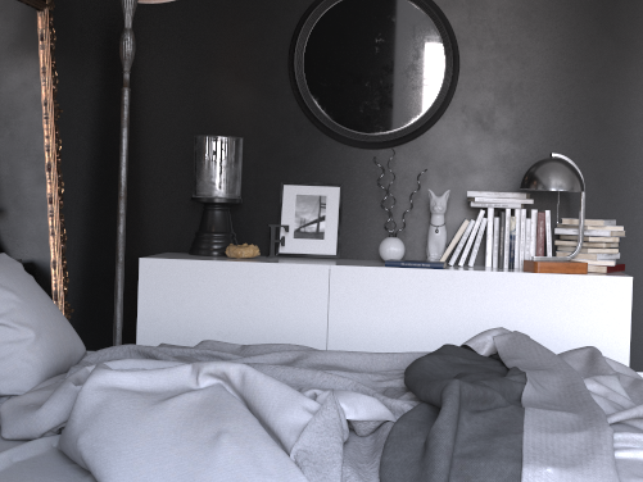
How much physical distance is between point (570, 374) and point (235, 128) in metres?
3.29

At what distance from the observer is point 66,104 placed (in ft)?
20.1

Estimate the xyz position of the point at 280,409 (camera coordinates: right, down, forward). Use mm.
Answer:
(-90, 380, 2600)

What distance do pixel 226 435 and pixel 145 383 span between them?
1.08ft

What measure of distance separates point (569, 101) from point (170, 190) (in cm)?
222

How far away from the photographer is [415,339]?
5520 mm

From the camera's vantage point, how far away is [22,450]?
2.76m

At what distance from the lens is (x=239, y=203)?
6033 millimetres

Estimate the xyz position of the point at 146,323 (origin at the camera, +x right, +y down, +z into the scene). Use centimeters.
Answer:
(-84, 40, 565)

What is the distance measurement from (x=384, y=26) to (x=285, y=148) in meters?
0.85

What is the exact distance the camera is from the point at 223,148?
595cm

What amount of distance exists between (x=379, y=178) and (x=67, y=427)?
3.32 metres

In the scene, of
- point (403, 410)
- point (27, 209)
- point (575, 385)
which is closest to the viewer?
point (403, 410)

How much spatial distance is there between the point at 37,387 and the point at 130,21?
193 cm

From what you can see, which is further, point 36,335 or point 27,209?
point 27,209

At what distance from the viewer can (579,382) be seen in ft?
10.6

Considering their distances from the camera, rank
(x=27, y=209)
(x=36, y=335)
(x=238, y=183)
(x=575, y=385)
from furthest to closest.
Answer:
(x=238, y=183)
(x=27, y=209)
(x=36, y=335)
(x=575, y=385)

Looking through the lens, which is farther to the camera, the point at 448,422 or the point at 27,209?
the point at 27,209

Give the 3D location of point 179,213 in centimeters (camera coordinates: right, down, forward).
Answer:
(-76, -15, 628)

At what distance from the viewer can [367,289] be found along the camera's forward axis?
5533 mm

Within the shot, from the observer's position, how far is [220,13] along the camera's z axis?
6.22 meters

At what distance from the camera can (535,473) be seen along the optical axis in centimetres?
233
